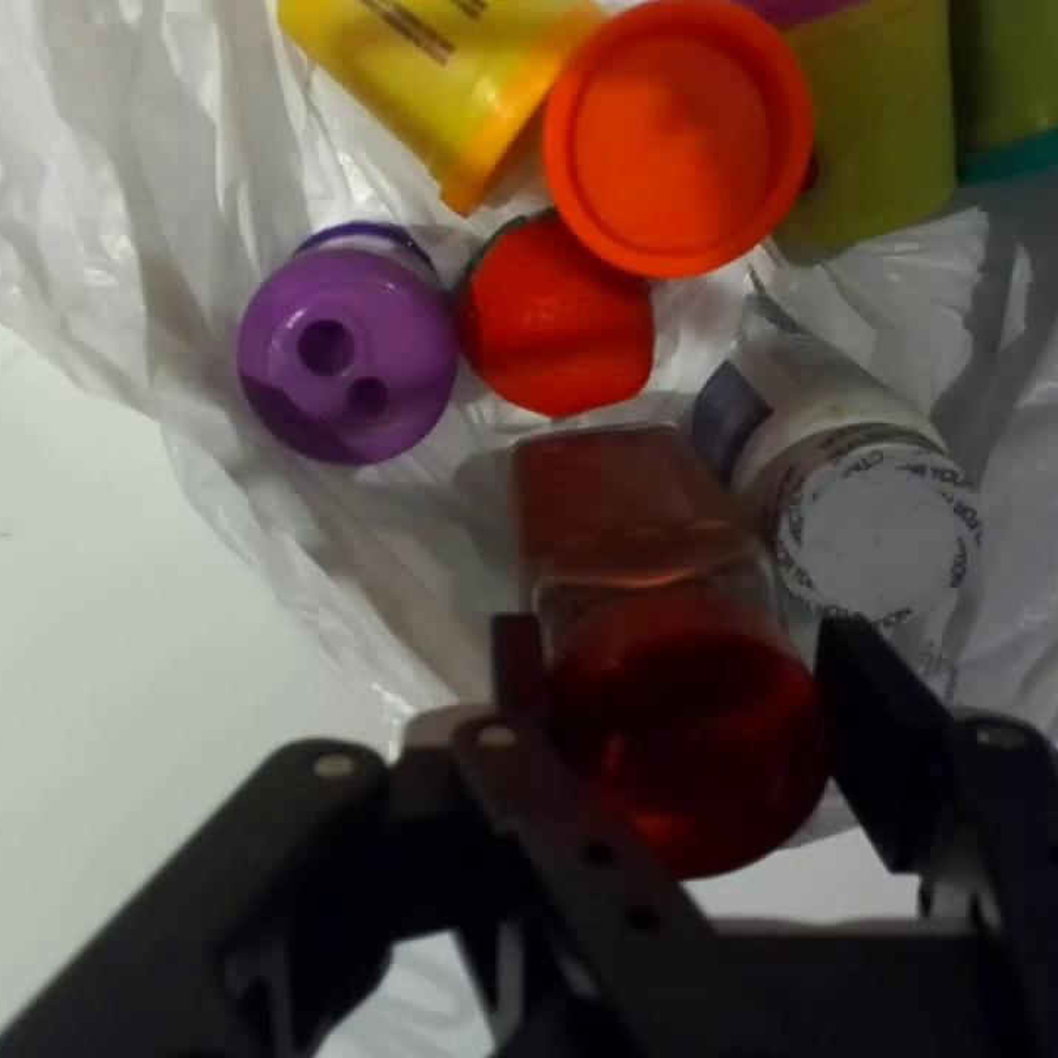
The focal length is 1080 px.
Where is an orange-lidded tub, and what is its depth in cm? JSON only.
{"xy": [678, 140], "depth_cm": 20.8}
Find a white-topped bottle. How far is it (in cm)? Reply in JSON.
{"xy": [875, 534], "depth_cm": 20.8}
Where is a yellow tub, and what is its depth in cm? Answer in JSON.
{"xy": [440, 68], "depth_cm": 21.0}
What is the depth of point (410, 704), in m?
0.220
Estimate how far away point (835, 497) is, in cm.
20.5
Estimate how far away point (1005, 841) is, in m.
0.098
